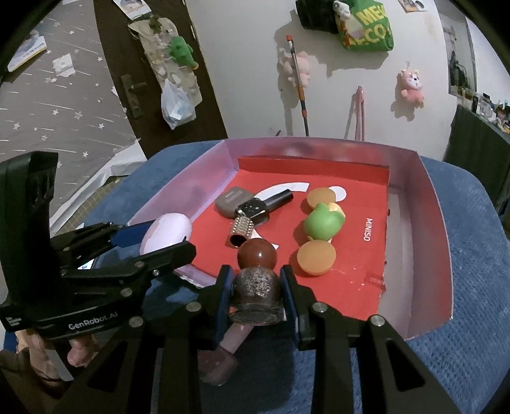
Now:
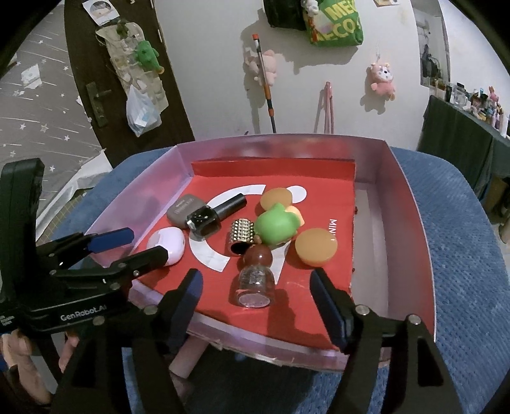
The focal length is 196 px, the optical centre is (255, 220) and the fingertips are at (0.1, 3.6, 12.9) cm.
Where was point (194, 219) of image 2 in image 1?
[245, 209]
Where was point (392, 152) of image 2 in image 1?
[422, 162]
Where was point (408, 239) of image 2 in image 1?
[432, 239]
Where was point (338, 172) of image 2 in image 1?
[374, 177]
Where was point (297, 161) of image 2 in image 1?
[337, 163]
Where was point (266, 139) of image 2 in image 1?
[308, 141]
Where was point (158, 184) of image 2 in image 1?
[205, 175]
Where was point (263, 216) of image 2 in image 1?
[313, 214]
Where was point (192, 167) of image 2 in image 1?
[237, 161]
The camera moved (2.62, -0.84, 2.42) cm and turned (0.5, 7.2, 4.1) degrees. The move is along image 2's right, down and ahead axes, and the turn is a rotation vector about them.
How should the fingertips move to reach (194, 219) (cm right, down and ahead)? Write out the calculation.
In image 1: (245, 209)
Lens distortion: too large to triangulate
Depth: about 21.9 cm
Right of the camera: about -7.1 cm
Down from the camera: about -0.2 cm
From the fingertips = (right, down, depth) - fingertips = (-7.1, -0.2, 21.9) - (0.1, 3.6, 12.9) = (-7.2, -3.8, 9.0) cm
Would closing now pinch that exact spot? no
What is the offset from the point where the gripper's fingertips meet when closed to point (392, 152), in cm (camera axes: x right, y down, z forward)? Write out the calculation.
In image 1: (422, 162)
Lens distortion: too large to triangulate
Depth: about 15.8 cm
Right of the camera: about 14.3 cm
Down from the camera: about -7.1 cm
From the fingertips = (right, down, depth) - fingertips = (14.3, -7.1, 15.8) - (0.1, 3.6, 12.9) = (14.2, -10.7, 2.9) cm
Would closing now pinch that exact spot? no
